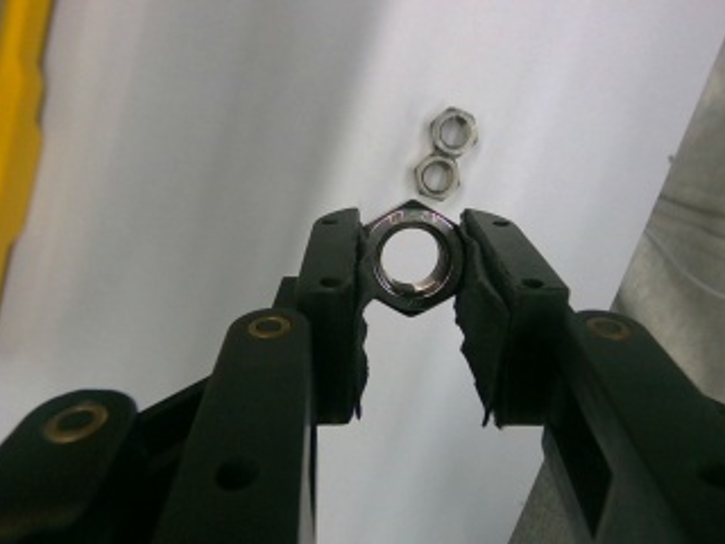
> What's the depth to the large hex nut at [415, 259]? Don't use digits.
twenty-six centimetres
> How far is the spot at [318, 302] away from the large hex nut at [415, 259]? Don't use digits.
eighteen centimetres
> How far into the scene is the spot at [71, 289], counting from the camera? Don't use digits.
twenty-six centimetres
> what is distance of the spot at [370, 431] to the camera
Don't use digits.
twenty-seven centimetres
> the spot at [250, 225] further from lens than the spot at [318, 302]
yes
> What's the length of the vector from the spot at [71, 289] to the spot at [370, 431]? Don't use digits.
eighteen centimetres
